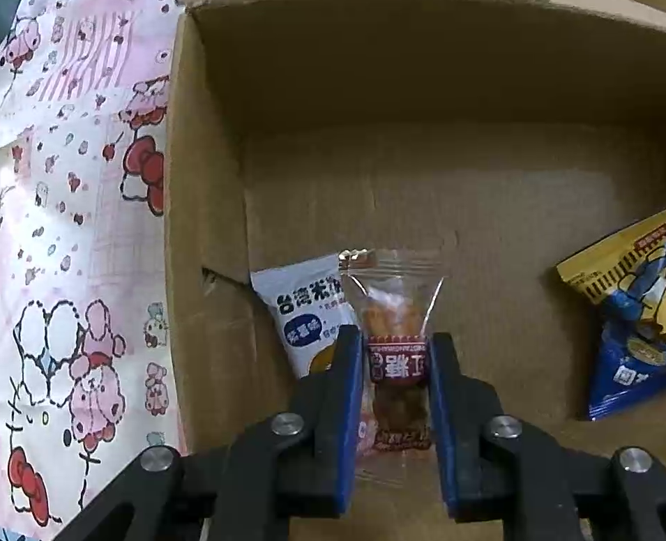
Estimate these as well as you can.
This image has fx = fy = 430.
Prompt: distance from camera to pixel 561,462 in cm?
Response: Approx. 6.4 centimetres

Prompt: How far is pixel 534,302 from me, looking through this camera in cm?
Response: Approx. 20.8 centimetres

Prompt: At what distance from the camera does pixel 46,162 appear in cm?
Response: Approx. 25.6 centimetres

